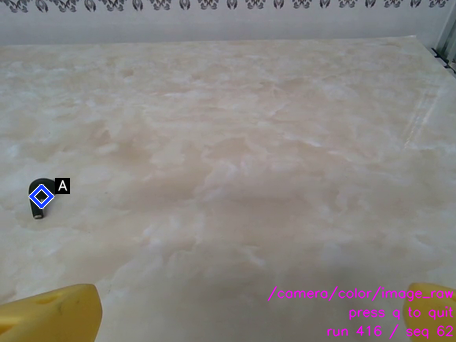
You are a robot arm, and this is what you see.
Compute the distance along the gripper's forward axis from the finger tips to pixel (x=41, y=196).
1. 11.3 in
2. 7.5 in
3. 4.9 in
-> 3
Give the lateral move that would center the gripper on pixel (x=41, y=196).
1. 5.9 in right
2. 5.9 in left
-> 2
